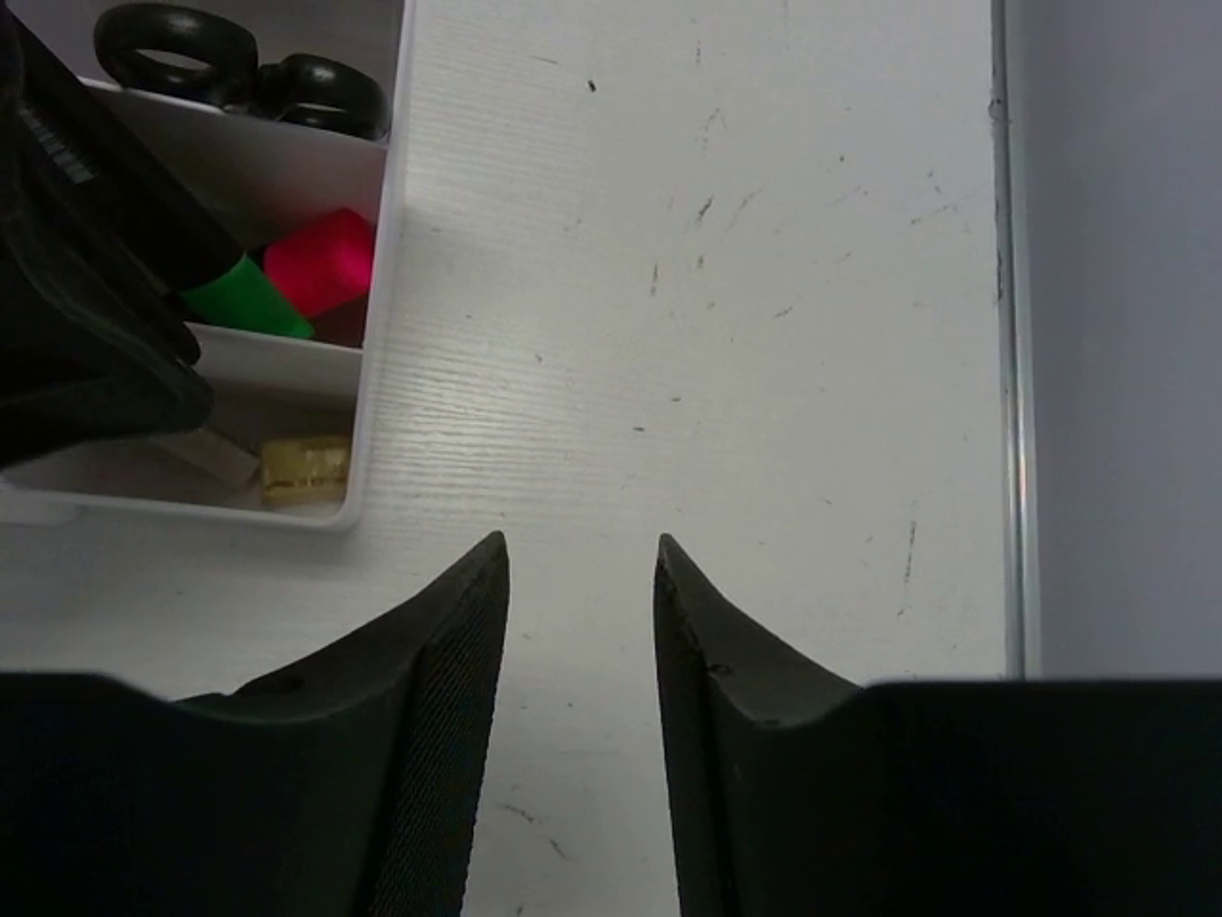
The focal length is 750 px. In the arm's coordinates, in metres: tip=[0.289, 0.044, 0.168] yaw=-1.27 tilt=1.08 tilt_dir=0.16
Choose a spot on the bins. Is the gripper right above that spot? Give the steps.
Bins: at (384, 279)
Spot straight below the gripper: (496, 576)
Gap right in the image ≈ -0.045 m
Gap up in the image ≈ 0.081 m
Image right, in the arm's axes = (cos(yaw), sin(yaw)) = (cos(-1.27), sin(-1.27)) = (0.296, -0.955)
Image up, in the arm's axes = (-sin(yaw), cos(yaw)) = (0.955, 0.296)
Move = gap right × image right + gap up × image up = -0.045 × (0.296, -0.955) + 0.081 × (0.955, 0.296) = (0.064, 0.067) m
Goal = tip + move = (0.289, 0.044) + (0.064, 0.067) = (0.353, 0.111) m
Length of the move = √(0.064² + 0.067²) = 0.093 m
Lined up (within 0.02 m)? 0.093 ≥ 0.02, so no
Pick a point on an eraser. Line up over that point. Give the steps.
Eraser: at (304, 469)
Spot straight below the gripper: (496, 576)
Gap right in the image ≈ -0.073 m
Gap up in the image ≈ 0.036 m
Image right, in the arm's axes = (cos(yaw), sin(yaw)) = (cos(-1.27), sin(-1.27)) = (0.296, -0.955)
Image up, in the arm's axes = (-sin(yaw), cos(yaw)) = (0.955, 0.296)
Move = gap right × image right + gap up × image up = -0.073 × (0.296, -0.955) + 0.036 × (0.955, 0.296) = (0.013, 0.080) m
Goal = tip + move = (0.289, 0.044) + (0.013, 0.080) = (0.302, 0.124) m
Length of the move = √(0.013² + 0.080²) = 0.081 m
Lined up already (within 0.02 m)? 0.081 ≥ 0.02, so no
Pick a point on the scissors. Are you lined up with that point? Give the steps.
Scissors: at (251, 67)
Spot straight below the gripper: (496, 576)
Gap right in the image ≈ -0.074 m
Gap up in the image ≈ 0.107 m
Image right, in the arm's axes = (cos(yaw), sin(yaw)) = (cos(-1.27), sin(-1.27)) = (0.296, -0.955)
Image up, in the arm's axes = (-sin(yaw), cos(yaw)) = (0.955, 0.296)
Move = gap right × image right + gap up × image up = -0.074 × (0.296, -0.955) + 0.107 × (0.955, 0.296) = (0.080, 0.102) m
Goal = tip + move = (0.289, 0.044) + (0.080, 0.102) = (0.369, 0.146) m
Length of the move = √(0.080² + 0.102²) = 0.130 m
Lined up (within 0.02 m)? 0.130 ≥ 0.02, so no
